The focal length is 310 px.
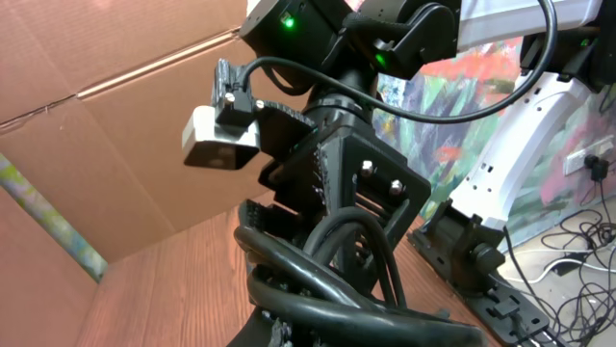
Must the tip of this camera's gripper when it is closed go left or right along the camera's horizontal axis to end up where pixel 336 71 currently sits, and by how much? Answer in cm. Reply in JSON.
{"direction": "right", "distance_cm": 2.3}

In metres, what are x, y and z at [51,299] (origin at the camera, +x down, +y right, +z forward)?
(0.276, -0.567, 0.683)

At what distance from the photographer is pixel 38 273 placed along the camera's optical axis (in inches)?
26.77

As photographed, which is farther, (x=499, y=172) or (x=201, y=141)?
(x=499, y=172)

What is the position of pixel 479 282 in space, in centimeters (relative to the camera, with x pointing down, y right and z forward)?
(15.4, 24.1, 43.8)

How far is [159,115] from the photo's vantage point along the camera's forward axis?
769 mm

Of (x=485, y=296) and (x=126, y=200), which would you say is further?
(x=126, y=200)

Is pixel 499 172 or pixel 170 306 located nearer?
pixel 499 172

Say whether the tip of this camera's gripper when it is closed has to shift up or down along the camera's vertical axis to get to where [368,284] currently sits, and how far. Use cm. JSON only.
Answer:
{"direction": "down", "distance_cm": 1.9}

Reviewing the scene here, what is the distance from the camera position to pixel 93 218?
0.84 metres

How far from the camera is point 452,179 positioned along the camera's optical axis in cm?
119.2

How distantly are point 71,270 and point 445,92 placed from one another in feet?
3.85

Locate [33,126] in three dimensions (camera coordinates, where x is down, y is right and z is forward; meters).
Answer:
(-0.108, -0.629, 0.707)

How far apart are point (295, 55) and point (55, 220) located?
0.89 metres

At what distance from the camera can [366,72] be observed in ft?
0.85

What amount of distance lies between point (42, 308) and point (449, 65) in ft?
3.99

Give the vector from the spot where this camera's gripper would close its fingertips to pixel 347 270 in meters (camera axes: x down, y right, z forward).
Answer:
(0.010, 0.019, 0.048)

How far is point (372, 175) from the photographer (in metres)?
0.16

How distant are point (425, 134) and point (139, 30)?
87.5 cm

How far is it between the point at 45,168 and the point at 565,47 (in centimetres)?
101.8

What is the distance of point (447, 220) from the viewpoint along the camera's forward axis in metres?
0.43

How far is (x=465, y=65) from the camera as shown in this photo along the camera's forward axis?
0.98 meters

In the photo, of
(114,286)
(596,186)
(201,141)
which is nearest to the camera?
(201,141)

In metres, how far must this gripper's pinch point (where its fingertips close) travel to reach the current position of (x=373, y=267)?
0.07

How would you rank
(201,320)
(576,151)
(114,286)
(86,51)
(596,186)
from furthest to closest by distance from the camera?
(596,186), (576,151), (114,286), (86,51), (201,320)

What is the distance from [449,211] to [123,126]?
74.1 centimetres

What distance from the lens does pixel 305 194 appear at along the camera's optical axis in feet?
0.76
